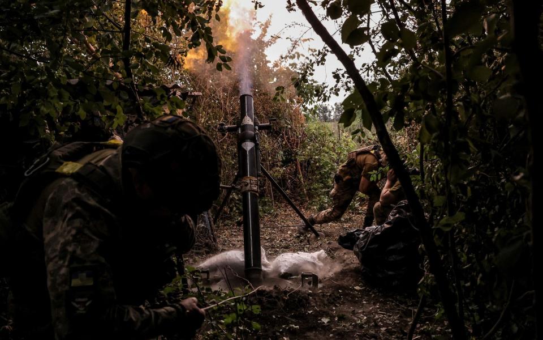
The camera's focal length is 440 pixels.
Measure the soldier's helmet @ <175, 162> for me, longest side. about 0.31m
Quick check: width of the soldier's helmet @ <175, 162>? about 0.22m
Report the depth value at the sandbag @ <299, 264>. about 3.08m
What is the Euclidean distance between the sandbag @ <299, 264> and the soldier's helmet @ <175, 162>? about 2.02m
